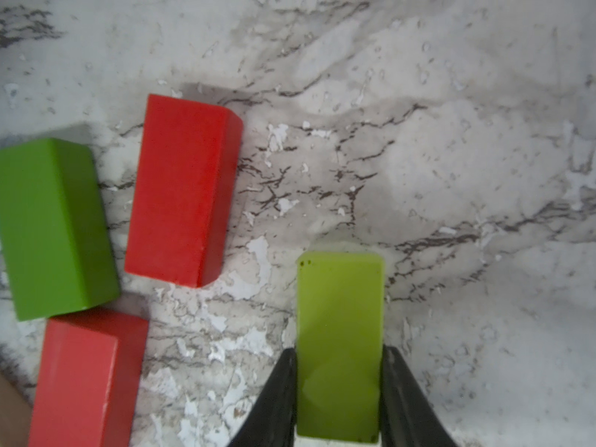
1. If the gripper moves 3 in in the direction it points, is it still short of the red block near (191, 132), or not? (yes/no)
No
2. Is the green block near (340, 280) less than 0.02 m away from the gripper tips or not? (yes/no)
No
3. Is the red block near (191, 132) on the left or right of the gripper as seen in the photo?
left
